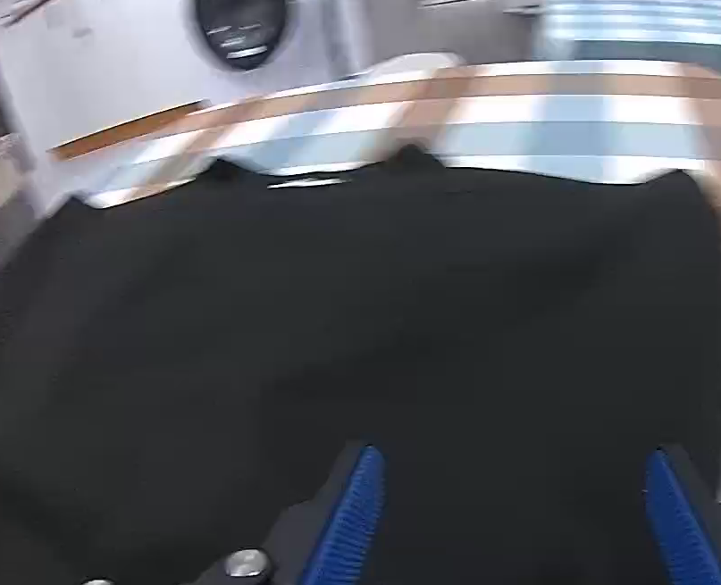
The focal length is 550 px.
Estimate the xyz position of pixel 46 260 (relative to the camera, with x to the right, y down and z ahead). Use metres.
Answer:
(-0.267, -0.029, 0.407)

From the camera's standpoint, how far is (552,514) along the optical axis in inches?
6.41

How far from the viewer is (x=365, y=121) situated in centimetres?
49.0

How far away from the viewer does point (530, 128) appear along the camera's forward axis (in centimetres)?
41.6

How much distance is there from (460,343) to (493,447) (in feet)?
0.170

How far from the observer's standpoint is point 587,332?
8.33 inches

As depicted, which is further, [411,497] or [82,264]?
[82,264]

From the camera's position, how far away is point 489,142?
1.335ft

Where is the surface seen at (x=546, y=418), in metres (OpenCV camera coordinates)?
(0.067, 0.047, 0.190)

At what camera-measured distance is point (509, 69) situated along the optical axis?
1.801 feet

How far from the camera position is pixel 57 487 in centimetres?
22.4

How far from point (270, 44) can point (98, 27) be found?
104.9 cm

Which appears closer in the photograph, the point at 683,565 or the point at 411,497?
the point at 683,565

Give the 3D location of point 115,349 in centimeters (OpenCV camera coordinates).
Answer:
(-14.3, 3.0, 29.3)

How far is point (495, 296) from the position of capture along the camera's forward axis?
0.242 m

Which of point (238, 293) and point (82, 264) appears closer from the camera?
point (238, 293)

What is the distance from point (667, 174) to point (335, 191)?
0.690 ft

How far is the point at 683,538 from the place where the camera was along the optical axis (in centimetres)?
7.5

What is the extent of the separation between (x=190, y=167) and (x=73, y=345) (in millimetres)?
262

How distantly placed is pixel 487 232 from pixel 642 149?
0.570 ft

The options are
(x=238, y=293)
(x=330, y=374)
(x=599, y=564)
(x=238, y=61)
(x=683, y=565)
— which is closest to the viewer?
(x=683, y=565)

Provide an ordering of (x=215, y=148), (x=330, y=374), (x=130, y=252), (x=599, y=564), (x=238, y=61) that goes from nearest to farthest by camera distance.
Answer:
(x=599, y=564) → (x=330, y=374) → (x=130, y=252) → (x=215, y=148) → (x=238, y=61)

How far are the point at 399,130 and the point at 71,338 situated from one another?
306mm
